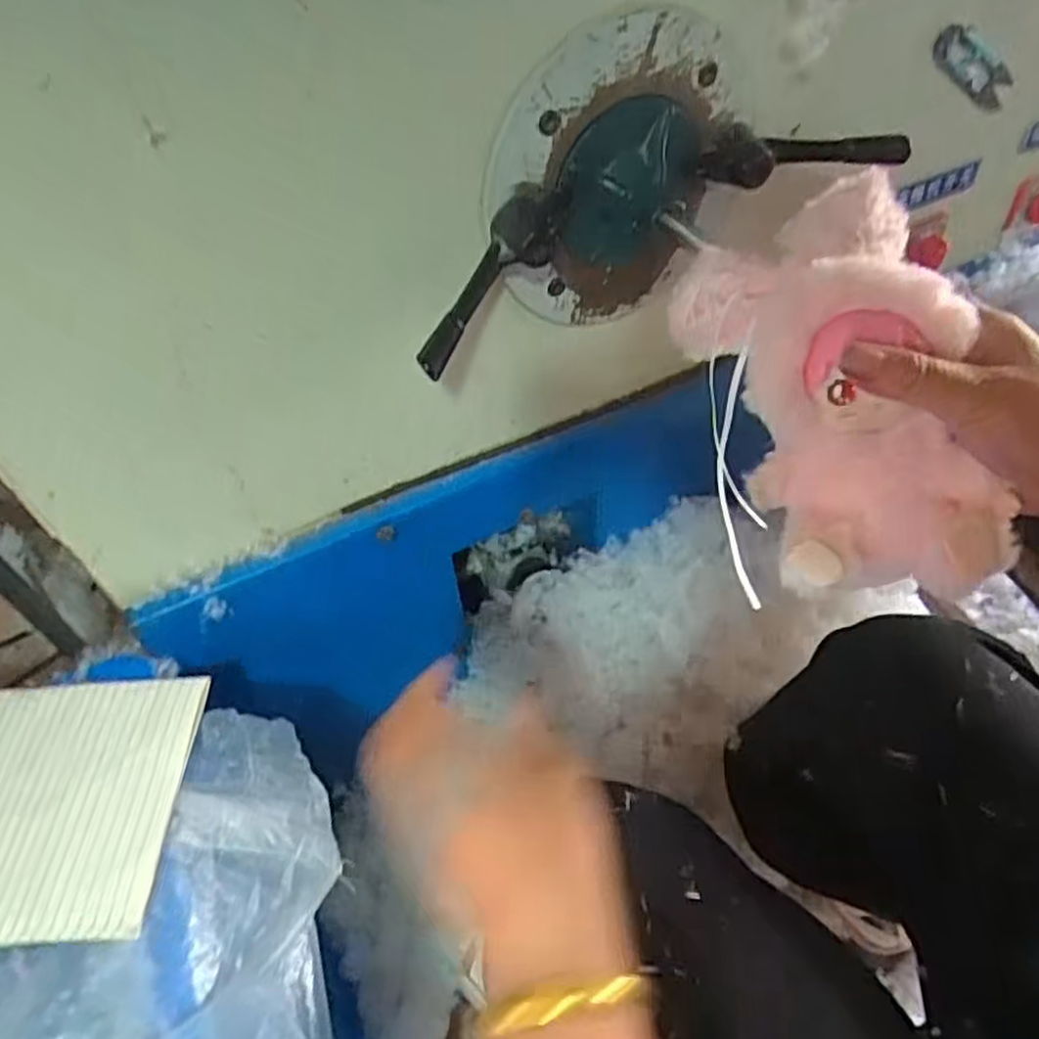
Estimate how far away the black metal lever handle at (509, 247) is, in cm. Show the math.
Edges: (542, 189), (436, 381)
Actual size ≈ 13.5 cm
Size in pixels = sqrt((542 - 436)^2 + (381 - 189)^2) = 219 px
Focal length ≈ 760 px
Distance from the camera = focal length * actual size / size in pixels = 760 * 13.5 / 219 = 46.8 cm
